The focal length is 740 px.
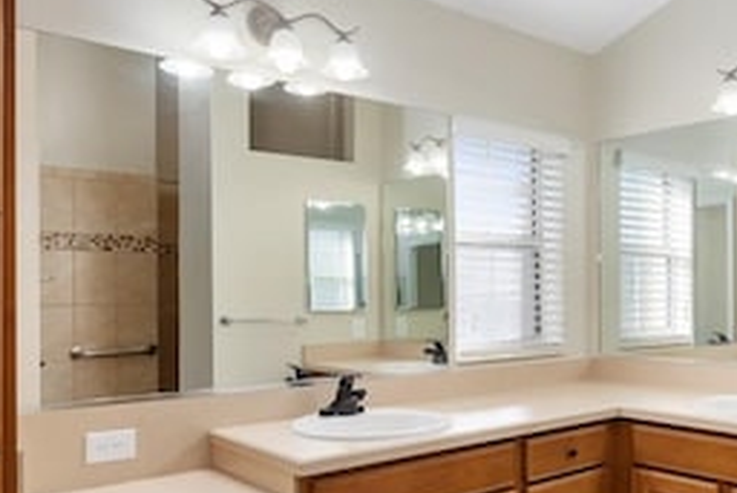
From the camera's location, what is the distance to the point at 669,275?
3084 millimetres

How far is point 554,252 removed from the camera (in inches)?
127

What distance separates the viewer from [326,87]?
261cm

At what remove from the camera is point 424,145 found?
2851 millimetres

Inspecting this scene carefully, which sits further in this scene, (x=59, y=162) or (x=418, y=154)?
(x=418, y=154)

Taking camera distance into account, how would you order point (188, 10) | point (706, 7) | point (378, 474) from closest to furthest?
1. point (378, 474)
2. point (188, 10)
3. point (706, 7)

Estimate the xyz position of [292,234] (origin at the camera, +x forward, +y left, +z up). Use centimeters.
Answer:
(254, 23, 3)

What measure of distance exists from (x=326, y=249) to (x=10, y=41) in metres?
1.23

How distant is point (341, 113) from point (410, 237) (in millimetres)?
520

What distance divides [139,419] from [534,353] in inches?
64.9

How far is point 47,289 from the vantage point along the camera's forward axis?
213 centimetres

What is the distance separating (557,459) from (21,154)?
1.79 metres

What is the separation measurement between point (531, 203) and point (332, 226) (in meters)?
1.01

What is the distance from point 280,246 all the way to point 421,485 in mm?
923

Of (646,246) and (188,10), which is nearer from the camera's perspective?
(188,10)

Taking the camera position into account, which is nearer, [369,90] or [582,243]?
[369,90]

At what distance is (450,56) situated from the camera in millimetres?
2913

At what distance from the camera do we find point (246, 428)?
233 cm

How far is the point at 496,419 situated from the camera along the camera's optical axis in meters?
2.34

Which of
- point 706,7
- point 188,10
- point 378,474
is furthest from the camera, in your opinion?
point 706,7

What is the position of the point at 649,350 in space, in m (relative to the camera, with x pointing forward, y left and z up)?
(3.08, -1.26, -0.46)

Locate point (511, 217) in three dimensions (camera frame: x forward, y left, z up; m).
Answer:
(3.11, -0.64, 0.12)

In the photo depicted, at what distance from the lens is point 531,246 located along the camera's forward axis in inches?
124
